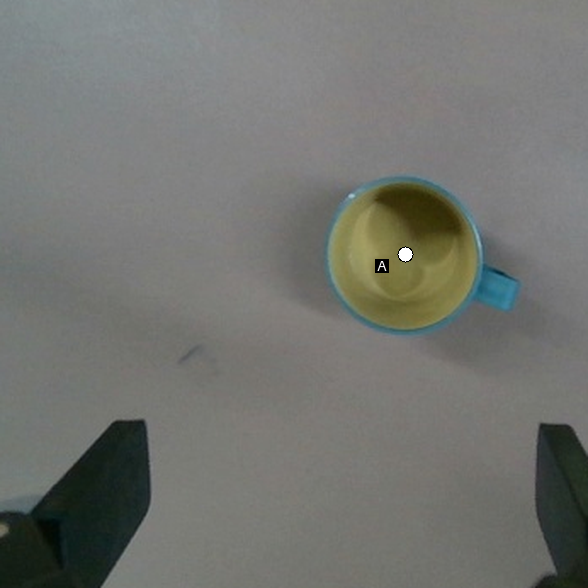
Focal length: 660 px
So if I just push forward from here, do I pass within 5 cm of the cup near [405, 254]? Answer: Yes
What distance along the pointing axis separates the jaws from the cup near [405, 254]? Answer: Roughly 25.8 cm
